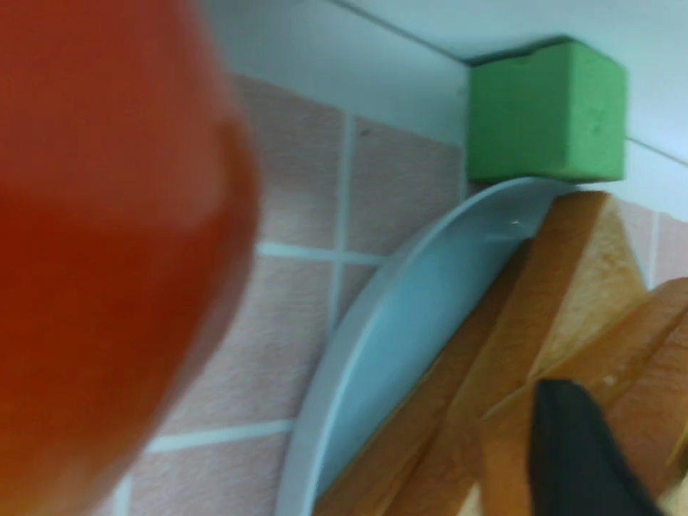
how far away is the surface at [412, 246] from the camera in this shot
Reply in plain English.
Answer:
Roughly 6.4 in.
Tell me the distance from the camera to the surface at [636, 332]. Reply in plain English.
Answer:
Looks like 6.5 in.
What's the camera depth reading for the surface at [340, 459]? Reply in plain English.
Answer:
I'd estimate 6.1 in.
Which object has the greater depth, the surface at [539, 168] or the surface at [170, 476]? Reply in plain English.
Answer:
I'd go with the surface at [539, 168].
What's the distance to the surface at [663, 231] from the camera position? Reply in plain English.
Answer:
It's roughly 12.2 in from the lens.
